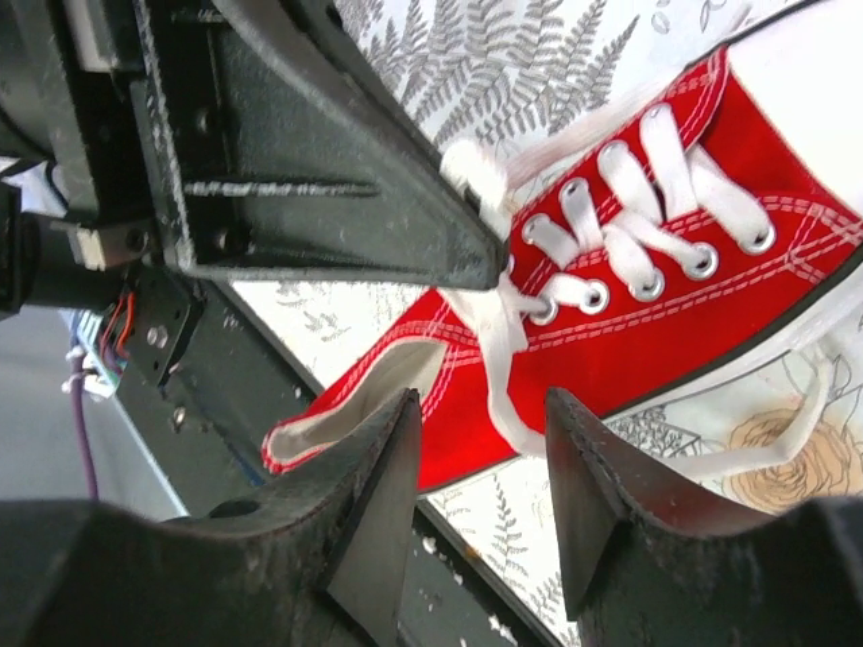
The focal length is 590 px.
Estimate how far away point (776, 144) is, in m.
0.158
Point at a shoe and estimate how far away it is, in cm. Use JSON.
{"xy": [762, 185], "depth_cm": 16.2}
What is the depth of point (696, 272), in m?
0.166
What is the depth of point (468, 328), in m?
0.185
